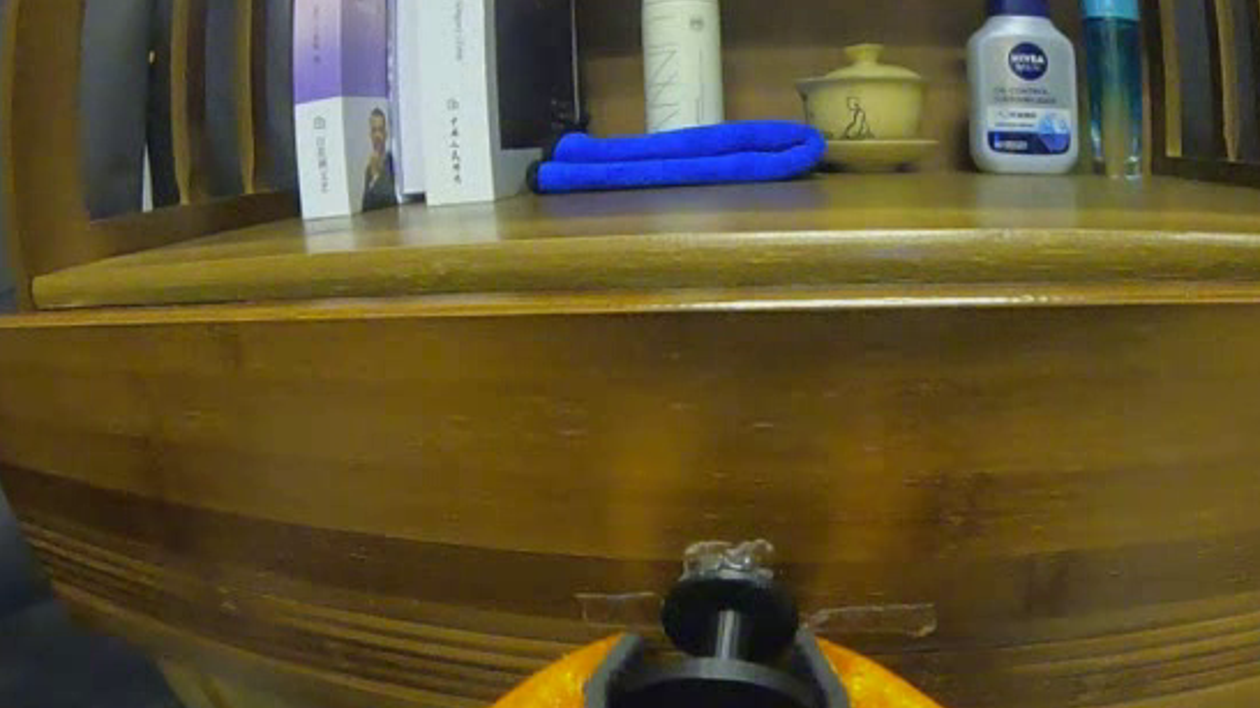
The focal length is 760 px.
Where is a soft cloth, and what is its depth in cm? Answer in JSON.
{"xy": [732, 153], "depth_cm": 34.2}
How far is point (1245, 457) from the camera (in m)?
0.14
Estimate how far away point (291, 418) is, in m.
0.16
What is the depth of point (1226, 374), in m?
0.13
